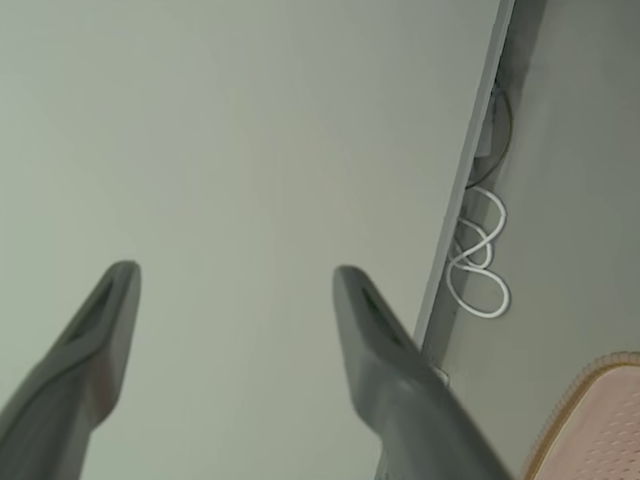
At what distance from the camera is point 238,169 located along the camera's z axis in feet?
2.18

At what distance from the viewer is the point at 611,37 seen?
61.0cm

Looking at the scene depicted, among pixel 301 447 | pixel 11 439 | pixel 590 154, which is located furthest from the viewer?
pixel 301 447

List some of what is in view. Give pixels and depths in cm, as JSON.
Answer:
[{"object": "basket", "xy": [605, 457], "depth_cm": 47.7}]

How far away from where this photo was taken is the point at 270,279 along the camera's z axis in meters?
0.74

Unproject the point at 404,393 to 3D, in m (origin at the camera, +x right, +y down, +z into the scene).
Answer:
(0.012, 0.023, 0.076)

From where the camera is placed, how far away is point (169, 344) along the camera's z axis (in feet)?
2.44

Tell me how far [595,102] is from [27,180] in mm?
708

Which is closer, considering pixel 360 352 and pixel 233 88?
pixel 360 352

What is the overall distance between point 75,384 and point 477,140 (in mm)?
736

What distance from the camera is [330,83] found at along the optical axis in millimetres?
653

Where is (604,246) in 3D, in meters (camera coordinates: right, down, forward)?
(0.320, 0.007, 0.608)

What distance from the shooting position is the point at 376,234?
762 millimetres

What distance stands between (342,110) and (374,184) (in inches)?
4.68

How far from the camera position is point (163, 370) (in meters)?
0.76

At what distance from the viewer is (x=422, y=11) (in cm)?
65.1

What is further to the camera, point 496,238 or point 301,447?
point 301,447
